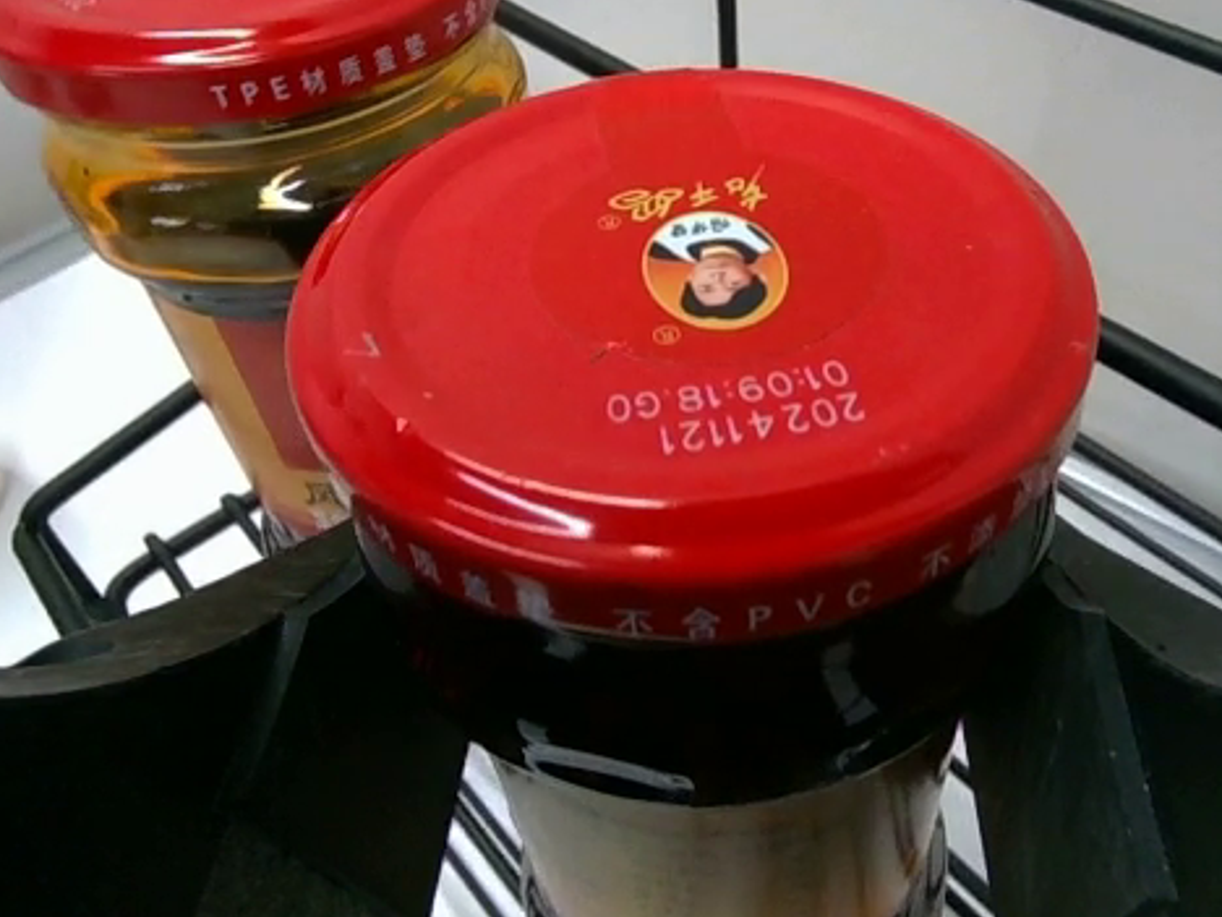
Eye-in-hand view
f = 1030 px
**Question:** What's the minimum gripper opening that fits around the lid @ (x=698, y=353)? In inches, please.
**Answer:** Close to 2.4 inches.

